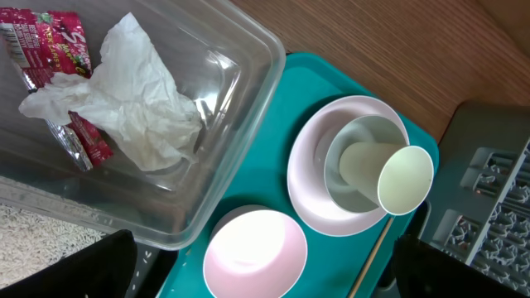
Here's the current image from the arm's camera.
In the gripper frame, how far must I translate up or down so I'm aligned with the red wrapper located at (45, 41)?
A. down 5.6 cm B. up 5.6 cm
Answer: B
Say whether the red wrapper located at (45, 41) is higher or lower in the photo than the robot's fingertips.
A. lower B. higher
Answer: B
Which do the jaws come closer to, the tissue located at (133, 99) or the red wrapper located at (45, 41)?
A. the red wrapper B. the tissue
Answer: B
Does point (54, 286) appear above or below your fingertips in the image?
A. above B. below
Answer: B
